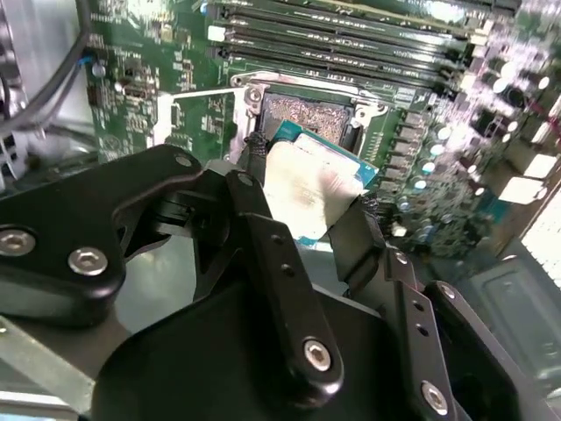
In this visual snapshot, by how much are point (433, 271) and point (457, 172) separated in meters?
0.085

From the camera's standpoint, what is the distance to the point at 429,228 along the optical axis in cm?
27.5

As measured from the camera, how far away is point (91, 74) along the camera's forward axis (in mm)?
220

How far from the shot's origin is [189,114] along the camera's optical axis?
0.234 meters

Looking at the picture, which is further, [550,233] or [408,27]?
[550,233]

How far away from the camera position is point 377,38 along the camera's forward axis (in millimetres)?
202

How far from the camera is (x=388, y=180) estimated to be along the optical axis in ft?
0.831

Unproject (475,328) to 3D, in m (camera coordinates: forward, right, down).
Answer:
(0.098, 0.056, 0.034)

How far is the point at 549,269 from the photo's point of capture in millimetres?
217

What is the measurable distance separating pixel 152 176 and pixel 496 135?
0.231 metres

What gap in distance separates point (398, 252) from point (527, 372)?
0.138 metres

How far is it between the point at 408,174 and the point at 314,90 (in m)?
0.095

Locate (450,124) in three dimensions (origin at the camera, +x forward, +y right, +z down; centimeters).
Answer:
(23.4, 11.6, -5.7)

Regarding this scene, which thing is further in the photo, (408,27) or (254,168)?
(408,27)

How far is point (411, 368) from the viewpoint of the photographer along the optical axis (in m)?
0.069

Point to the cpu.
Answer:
[307,181]

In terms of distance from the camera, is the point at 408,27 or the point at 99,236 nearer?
the point at 99,236

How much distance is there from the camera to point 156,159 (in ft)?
0.319
